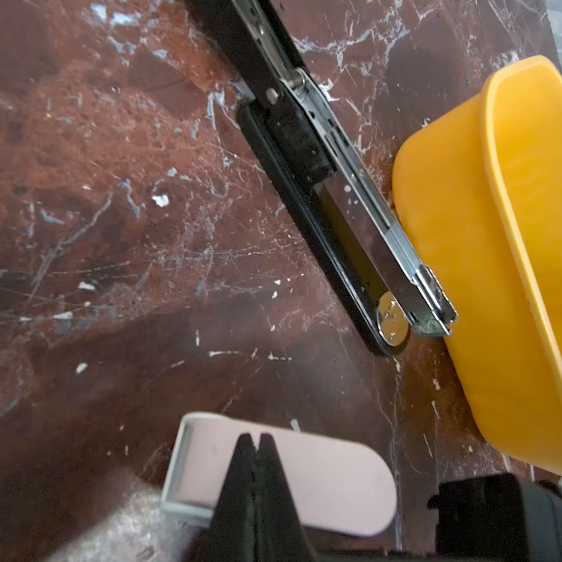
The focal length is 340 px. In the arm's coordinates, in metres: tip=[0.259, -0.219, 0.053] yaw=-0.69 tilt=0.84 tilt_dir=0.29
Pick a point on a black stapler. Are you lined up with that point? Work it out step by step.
Black stapler: at (323, 171)
Spot straight below the gripper: (212, 432)
Error right in the image ≈ 0.048 m
Error up in the image ≈ 0.099 m
Image right, in the arm's axes = (cos(yaw), sin(yaw)) = (cos(-0.69), sin(-0.69)) = (0.771, -0.637)
Image up, in the arm's axes = (-sin(yaw), cos(yaw)) = (0.637, 0.771)
Move = error right × image right + error up × image up = 0.048 × (0.771, -0.637) + 0.099 × (0.637, 0.771) = (0.100, 0.046) m
New position = tip + move = (0.259, -0.219) + (0.100, 0.046) = (0.359, -0.173) m
Length of the move = √(0.100² + 0.046²) = 0.110 m
Lined up (within 0.02 m)? 0.110 ≥ 0.02, so no
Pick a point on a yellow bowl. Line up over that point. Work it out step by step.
Yellow bowl: at (479, 274)
Spot straight below the gripper: (212, 432)
Error right in the image ≈ 0.142 m
Error up in the image ≈ 0.060 m
Image right, in the arm's axes = (cos(yaw), sin(yaw)) = (cos(-0.69), sin(-0.69)) = (0.771, -0.637)
Image up, in the arm's axes = (-sin(yaw), cos(yaw)) = (0.637, 0.771)
Move = error right × image right + error up × image up = 0.142 × (0.771, -0.637) + 0.060 × (0.637, 0.771) = (0.148, -0.044) m
New position = tip + move = (0.259, -0.219) + (0.148, -0.044) = (0.407, -0.263) m
Length of the move = √(0.148² + (-0.044)²) = 0.154 m
Lined up before moving (within 0.02 m)? 0.154 ≥ 0.02, so no
